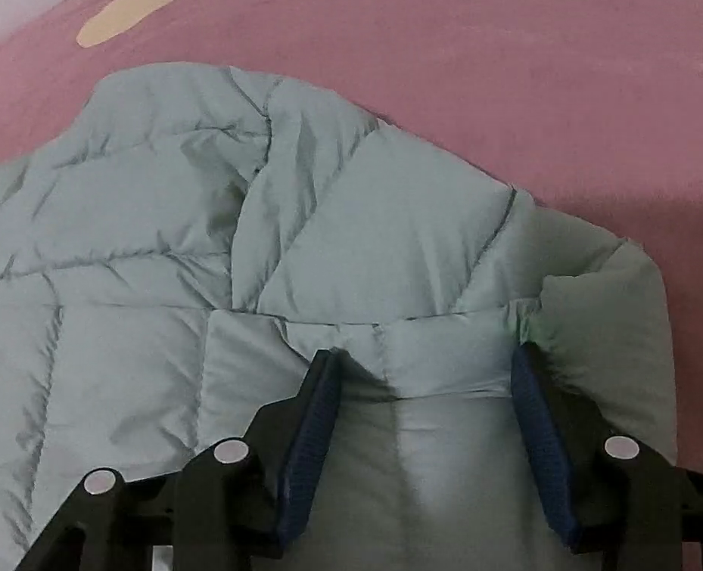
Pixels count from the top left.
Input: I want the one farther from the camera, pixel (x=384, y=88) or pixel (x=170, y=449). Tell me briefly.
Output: I'd go with pixel (x=384, y=88).
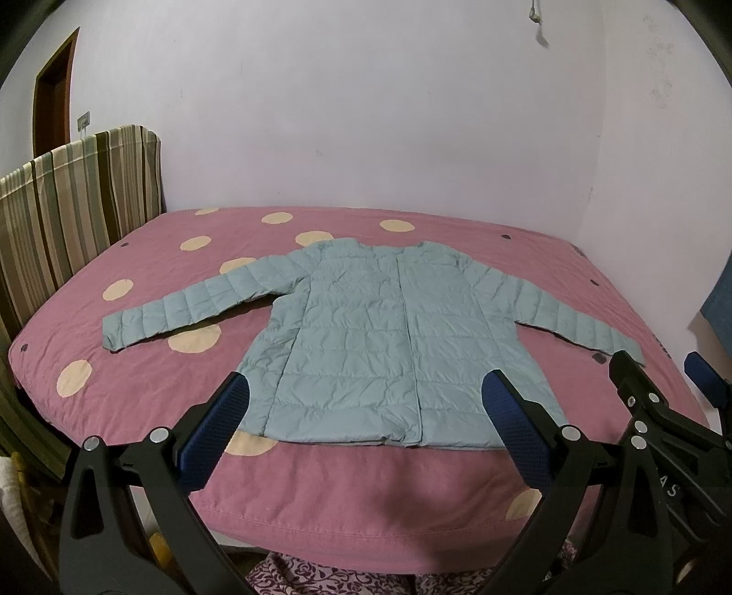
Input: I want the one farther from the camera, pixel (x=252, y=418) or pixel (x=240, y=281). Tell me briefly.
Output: I'd go with pixel (x=240, y=281).
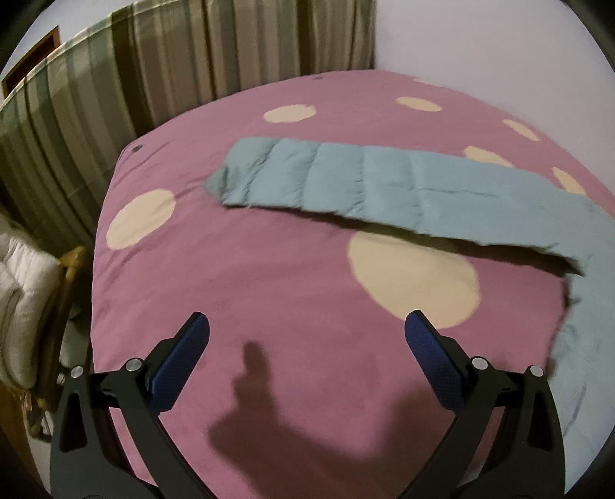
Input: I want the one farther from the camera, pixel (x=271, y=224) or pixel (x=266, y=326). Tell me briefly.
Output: I'd go with pixel (x=271, y=224).
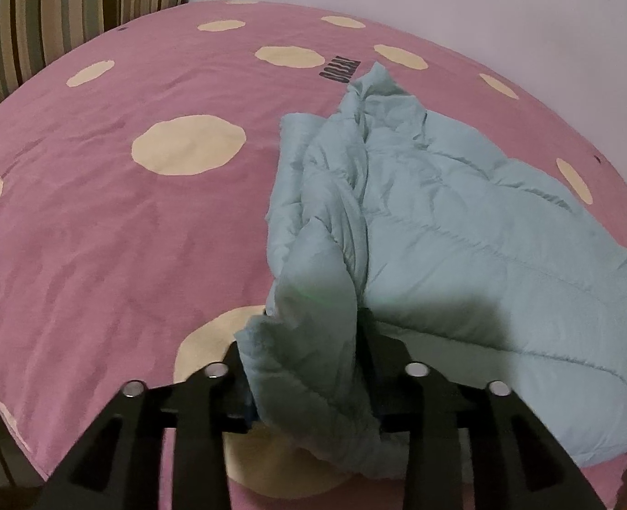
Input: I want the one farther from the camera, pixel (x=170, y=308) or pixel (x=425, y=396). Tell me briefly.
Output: I'd go with pixel (x=170, y=308).
